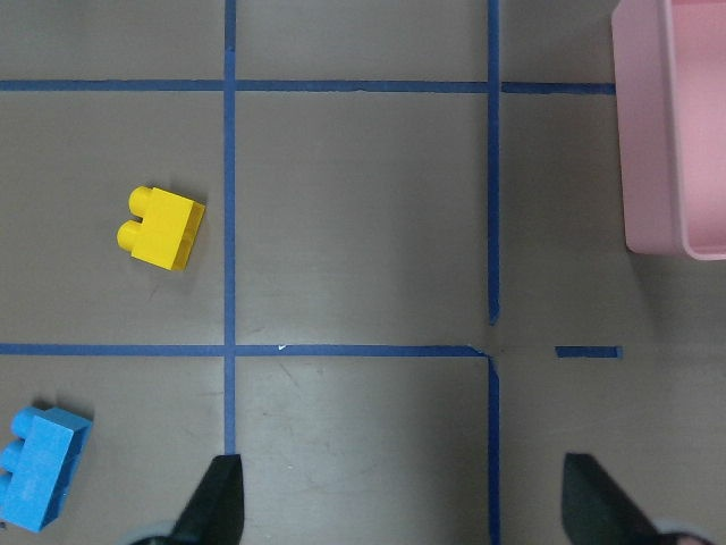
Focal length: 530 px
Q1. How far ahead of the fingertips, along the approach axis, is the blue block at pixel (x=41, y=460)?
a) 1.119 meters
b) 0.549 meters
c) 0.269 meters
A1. c) 0.269 meters

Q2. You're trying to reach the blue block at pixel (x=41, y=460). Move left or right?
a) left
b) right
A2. a) left

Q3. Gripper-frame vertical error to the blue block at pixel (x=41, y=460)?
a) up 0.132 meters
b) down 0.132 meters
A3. b) down 0.132 meters

